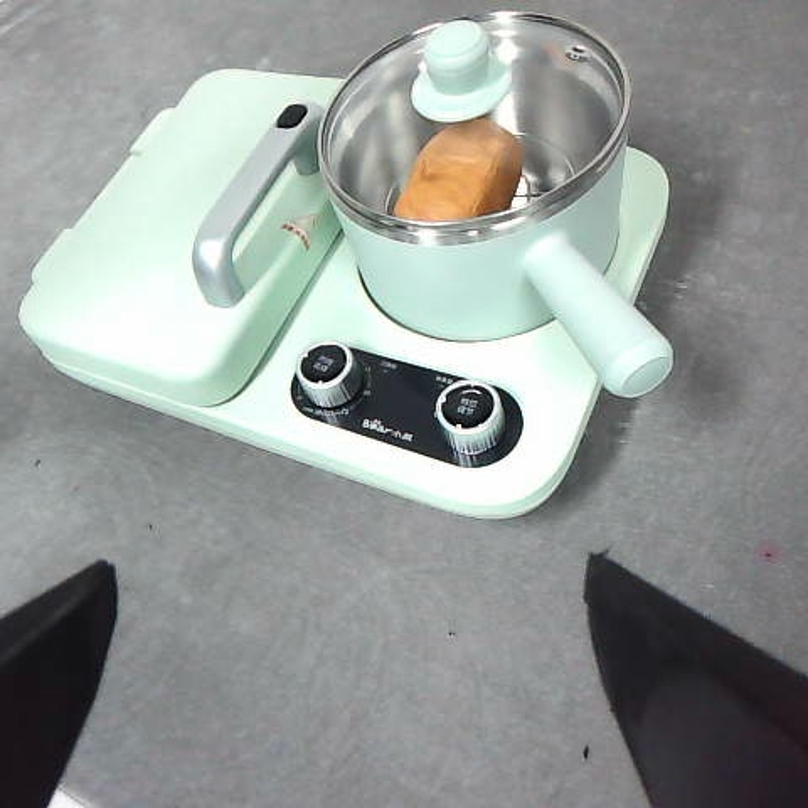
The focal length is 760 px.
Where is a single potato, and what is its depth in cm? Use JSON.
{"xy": [460, 170], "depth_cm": 37.4}
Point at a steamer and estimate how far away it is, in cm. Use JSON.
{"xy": [470, 270], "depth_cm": 36.8}
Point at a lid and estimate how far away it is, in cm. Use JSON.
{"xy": [470, 86], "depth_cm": 35.3}
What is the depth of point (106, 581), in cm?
11.9
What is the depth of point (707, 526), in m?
0.392
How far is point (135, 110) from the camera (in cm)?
72.9
